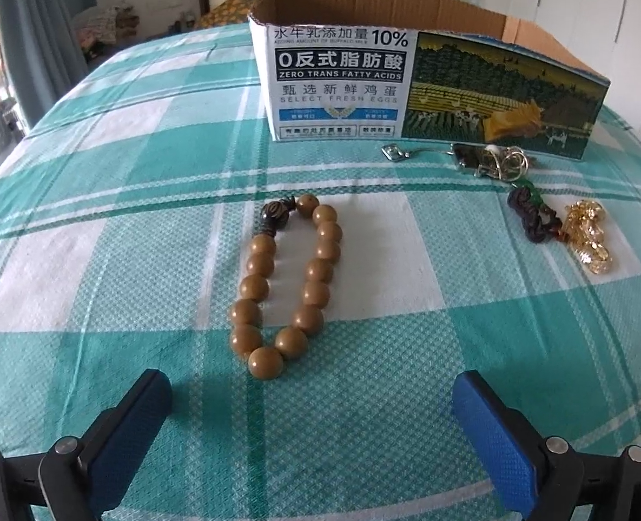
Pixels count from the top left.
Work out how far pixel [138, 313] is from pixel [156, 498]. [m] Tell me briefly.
Going straight from pixel [138, 313] to pixel [156, 498] covers 0.077 m.
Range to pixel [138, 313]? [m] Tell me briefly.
The z-distance from the camera to pixel [138, 313] is 0.127 m.
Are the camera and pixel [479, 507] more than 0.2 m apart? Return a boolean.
False
